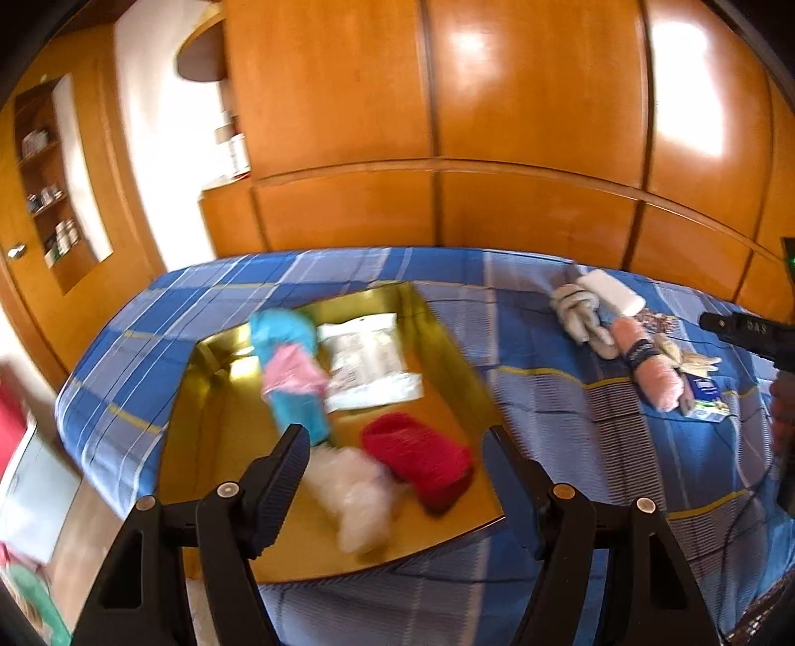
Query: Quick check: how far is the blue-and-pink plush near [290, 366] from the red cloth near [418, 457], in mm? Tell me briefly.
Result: The distance is about 131 mm.
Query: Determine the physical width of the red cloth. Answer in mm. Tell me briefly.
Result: Roughly 47 mm.
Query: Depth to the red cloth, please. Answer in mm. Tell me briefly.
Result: Around 204 mm.
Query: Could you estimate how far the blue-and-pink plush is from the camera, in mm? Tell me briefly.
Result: Somewhere near 253 mm.
